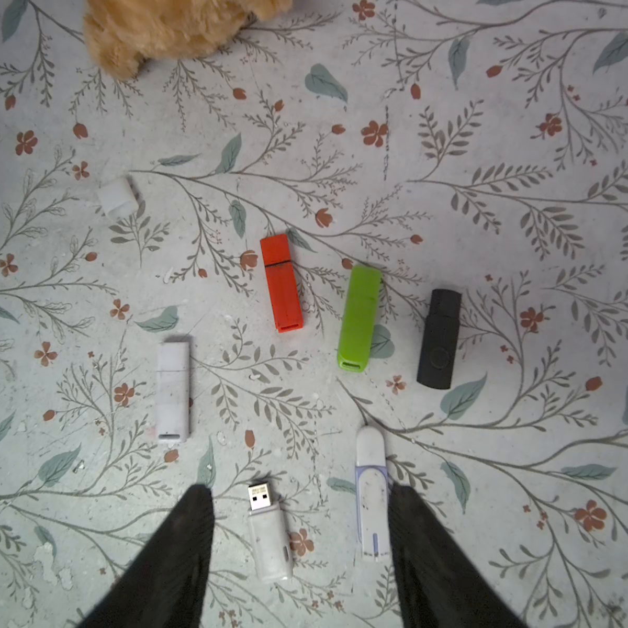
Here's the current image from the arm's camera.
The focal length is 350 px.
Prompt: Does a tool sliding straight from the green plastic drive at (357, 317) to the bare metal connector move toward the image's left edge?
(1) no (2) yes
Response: (2) yes

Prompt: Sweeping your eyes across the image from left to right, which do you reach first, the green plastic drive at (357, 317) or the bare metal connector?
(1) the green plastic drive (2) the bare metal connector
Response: (2) the bare metal connector

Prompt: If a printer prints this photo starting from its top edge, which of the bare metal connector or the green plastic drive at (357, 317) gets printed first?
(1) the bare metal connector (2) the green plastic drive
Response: (2) the green plastic drive

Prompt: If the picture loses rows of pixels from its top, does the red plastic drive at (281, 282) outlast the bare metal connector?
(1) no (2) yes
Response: (1) no

